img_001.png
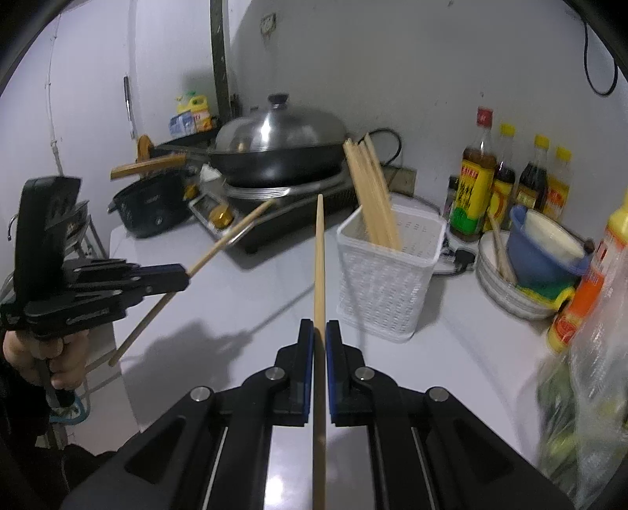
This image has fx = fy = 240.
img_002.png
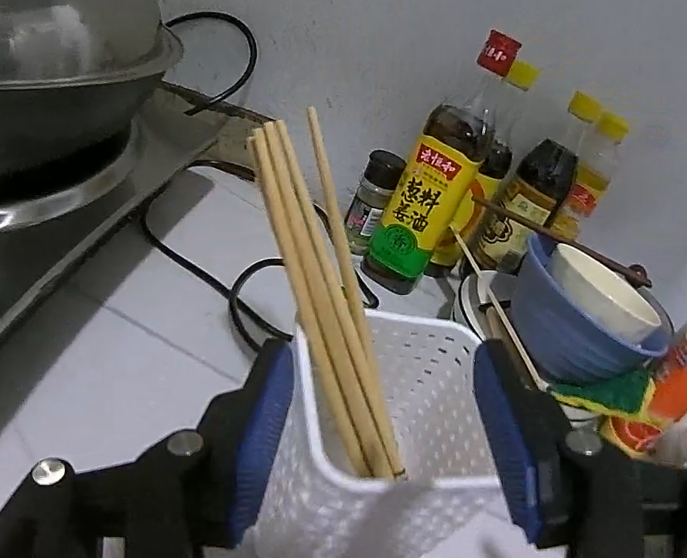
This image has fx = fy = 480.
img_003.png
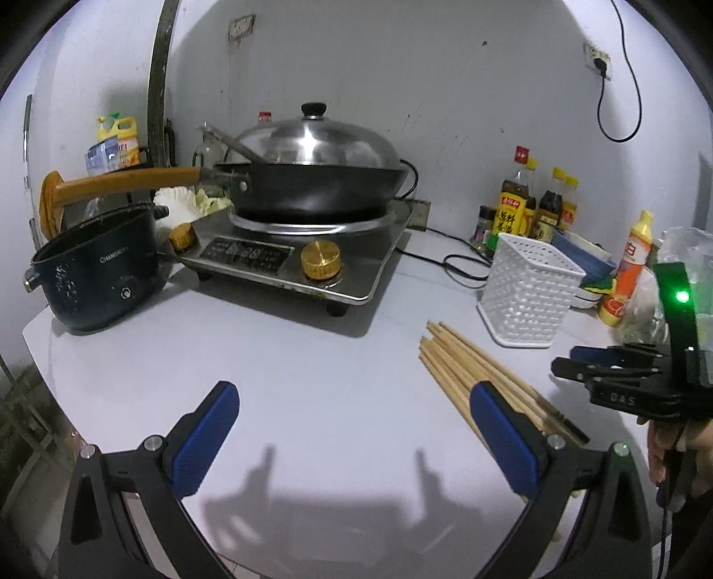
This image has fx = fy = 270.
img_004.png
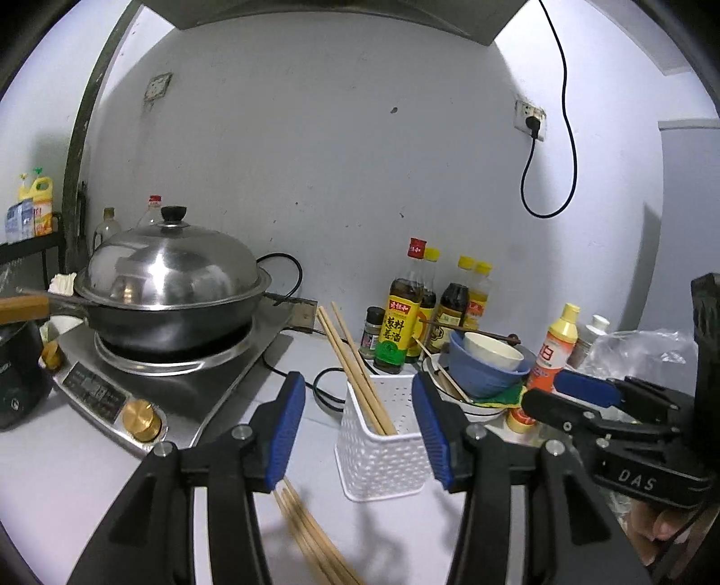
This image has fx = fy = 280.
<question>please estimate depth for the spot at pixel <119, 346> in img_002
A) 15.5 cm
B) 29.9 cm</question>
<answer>B</answer>
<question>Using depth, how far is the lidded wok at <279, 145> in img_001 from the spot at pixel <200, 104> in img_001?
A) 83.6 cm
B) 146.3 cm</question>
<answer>A</answer>
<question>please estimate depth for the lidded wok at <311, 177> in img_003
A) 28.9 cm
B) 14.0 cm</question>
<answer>A</answer>
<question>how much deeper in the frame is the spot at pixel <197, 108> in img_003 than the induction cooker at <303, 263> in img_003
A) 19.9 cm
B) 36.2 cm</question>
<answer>B</answer>
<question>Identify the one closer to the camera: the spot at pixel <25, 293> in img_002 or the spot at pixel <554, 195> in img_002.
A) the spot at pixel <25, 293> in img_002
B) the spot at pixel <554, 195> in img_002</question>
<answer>A</answer>
